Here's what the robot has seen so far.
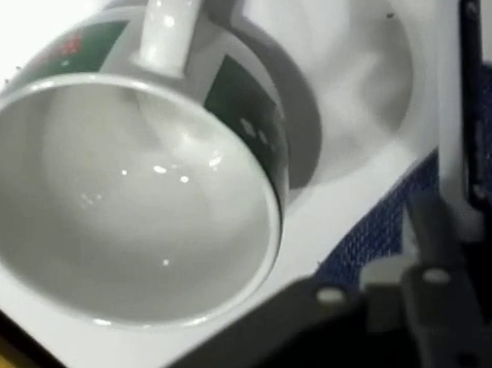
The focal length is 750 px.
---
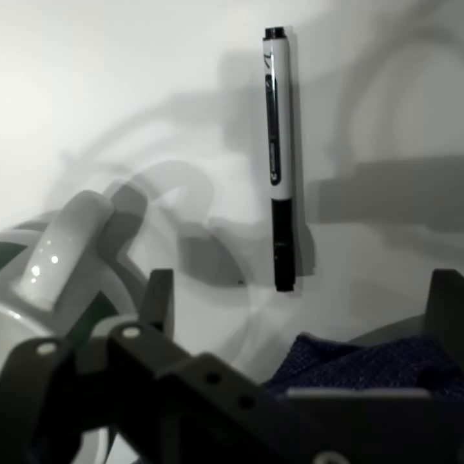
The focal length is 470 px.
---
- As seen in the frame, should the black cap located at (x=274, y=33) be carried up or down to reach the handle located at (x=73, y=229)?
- down
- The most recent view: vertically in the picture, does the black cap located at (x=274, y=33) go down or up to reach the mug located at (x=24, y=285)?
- down
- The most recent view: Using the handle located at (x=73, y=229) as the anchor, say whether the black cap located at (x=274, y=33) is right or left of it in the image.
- right
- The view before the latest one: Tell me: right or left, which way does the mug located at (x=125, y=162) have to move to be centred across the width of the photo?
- right
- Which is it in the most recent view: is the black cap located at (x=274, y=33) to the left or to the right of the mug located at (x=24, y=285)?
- right
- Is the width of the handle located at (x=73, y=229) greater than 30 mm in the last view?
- nope
